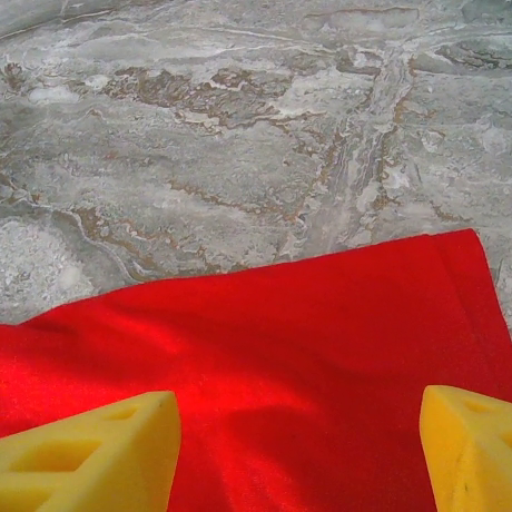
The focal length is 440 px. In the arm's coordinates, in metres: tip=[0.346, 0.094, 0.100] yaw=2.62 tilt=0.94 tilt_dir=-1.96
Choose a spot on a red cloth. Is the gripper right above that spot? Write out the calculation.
Red cloth: at (299, 364)
Spot straight below the gripper: (338, 434)
Offset right in the picture ≈ -0.014 m
Offset up in the picture ≈ 0.027 m
Picture right, in the arm's axes = (cos(yaw), sin(yaw)) = (cos(2.62), sin(2.62)) = (-0.867, 0.498)
Picture up, in the arm's axes = (-sin(yaw), cos(yaw)) = (-0.498, -0.867)
Move = offset right × picture right + offset up × picture up = -0.014 × (-0.867, 0.498) + 0.027 × (-0.498, -0.867) = (-0.001, -0.030) m
Target = tip + move = (0.346, 0.094) + (-0.001, -0.030) = (0.345, 0.064) m
Distance to move = √((-0.001)² + (-0.030)²) = 0.030 m
Lined up (within 0.02 m)? 0.030 ≥ 0.02, so no
